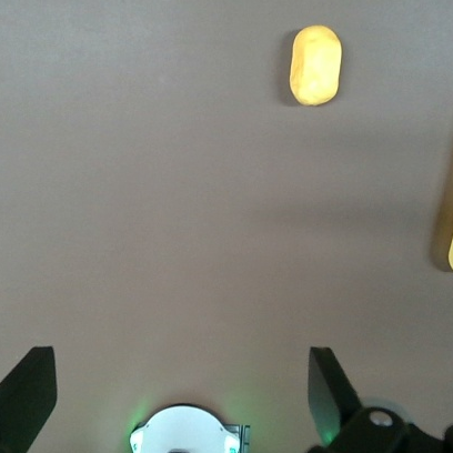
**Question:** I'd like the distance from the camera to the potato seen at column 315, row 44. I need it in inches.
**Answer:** about 20.0 inches

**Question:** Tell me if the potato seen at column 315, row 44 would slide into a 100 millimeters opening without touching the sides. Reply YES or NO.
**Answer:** YES

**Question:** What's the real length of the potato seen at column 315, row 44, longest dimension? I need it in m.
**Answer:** about 0.092 meters

